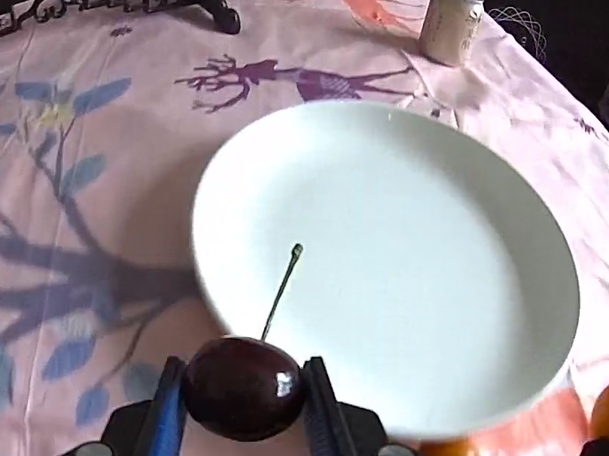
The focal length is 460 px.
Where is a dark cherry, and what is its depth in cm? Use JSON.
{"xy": [245, 398], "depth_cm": 10.6}
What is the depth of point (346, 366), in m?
0.238
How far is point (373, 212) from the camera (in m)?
0.306
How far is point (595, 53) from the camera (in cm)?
114.1
